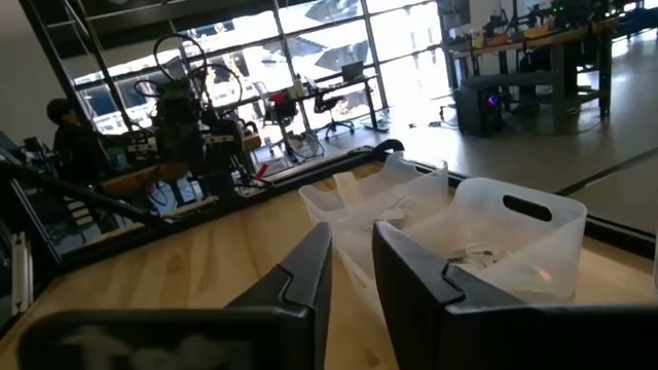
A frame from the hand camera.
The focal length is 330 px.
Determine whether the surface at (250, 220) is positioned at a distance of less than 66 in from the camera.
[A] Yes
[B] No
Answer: A
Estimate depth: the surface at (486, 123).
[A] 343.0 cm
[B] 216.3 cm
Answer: A
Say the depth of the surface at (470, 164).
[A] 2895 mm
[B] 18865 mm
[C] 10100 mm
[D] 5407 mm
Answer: A
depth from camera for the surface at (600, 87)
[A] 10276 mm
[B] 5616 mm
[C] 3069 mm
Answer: C
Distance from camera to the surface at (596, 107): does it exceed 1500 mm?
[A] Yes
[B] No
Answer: A
